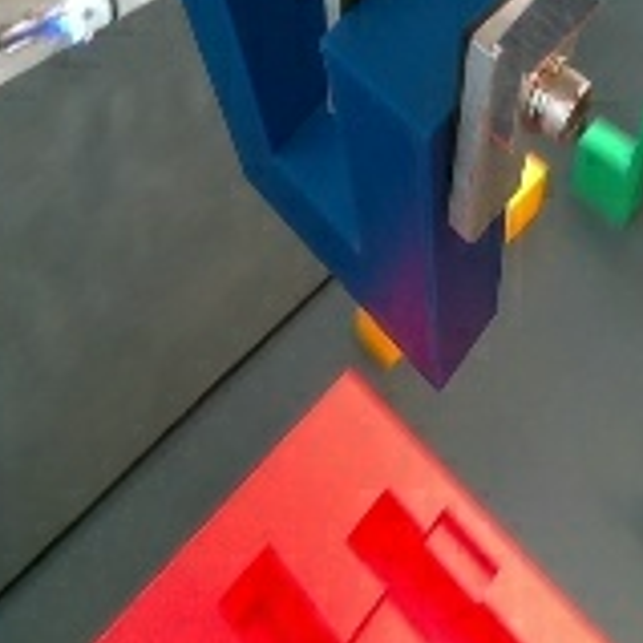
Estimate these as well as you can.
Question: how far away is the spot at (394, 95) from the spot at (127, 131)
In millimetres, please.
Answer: My estimate is 365mm.

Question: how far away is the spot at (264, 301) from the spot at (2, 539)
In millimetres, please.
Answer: My estimate is 210mm.

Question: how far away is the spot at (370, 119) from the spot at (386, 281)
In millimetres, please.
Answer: My estimate is 55mm.

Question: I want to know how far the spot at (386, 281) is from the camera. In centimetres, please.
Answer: Its depth is about 18.5cm.

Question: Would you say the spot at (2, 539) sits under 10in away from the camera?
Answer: No.

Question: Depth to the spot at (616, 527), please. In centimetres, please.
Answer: Around 41.8cm.

